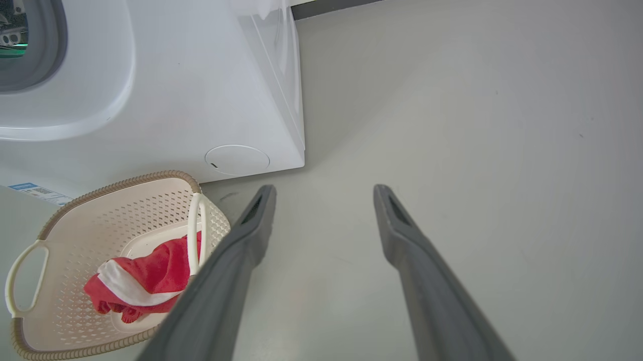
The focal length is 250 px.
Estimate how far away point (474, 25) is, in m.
0.62
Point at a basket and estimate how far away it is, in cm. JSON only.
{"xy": [65, 250], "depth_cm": 42.0}
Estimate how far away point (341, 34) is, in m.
0.71
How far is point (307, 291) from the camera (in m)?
0.43
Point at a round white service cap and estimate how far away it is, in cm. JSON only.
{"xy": [236, 159], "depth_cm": 45.6}
